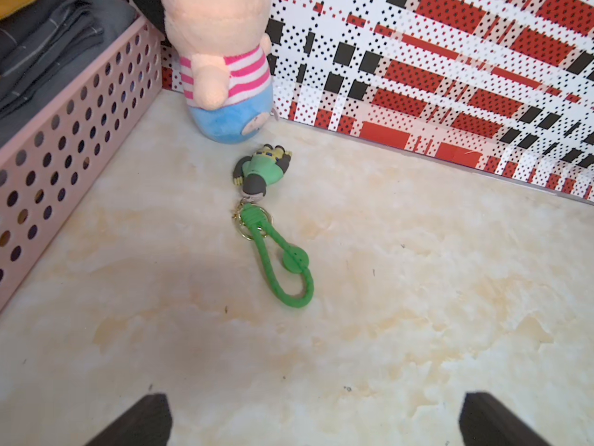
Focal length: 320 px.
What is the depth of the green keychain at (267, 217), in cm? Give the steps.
True size ≈ 12.8 cm
Endpoints: (256, 152), (282, 301)
Apparent size = √((282 - 256)² + (301 - 152)²) = 151 px
Distance = focal length × true size / apparent size = 320 × 12.8 / 151 = 27.1 cm
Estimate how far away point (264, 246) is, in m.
0.252
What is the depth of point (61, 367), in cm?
18.0
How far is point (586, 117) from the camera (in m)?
0.416
